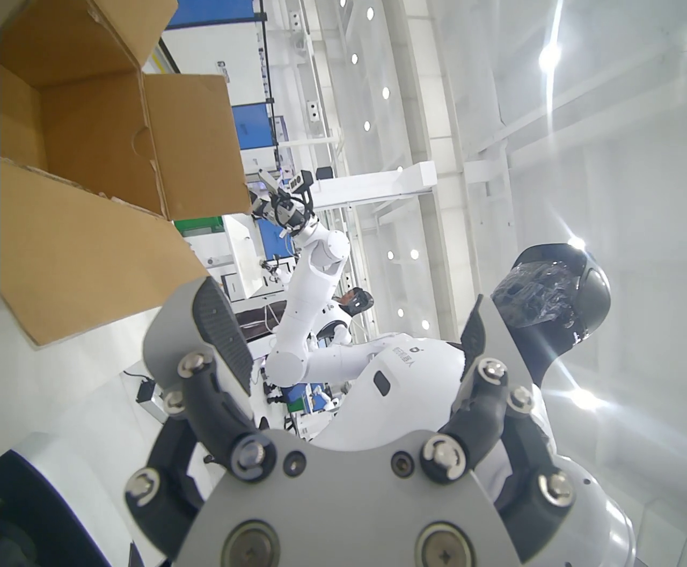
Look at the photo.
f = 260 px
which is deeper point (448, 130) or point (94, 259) It would be point (448, 130).
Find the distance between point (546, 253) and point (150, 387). About 1809 mm.
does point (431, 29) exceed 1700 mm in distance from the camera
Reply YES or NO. YES
